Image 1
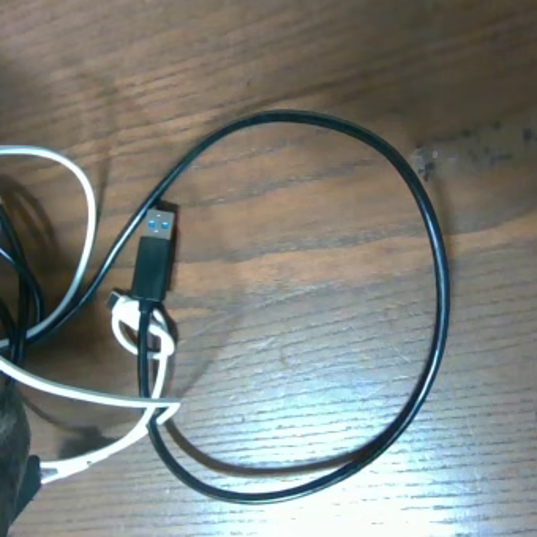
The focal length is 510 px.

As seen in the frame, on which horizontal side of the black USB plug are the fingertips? right
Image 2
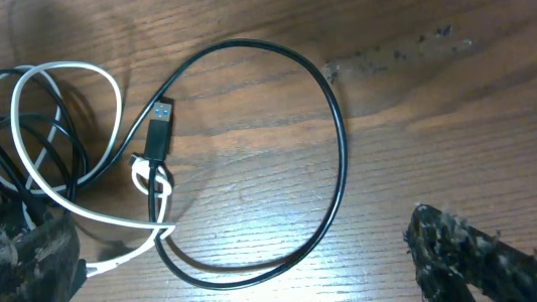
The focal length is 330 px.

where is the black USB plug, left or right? left
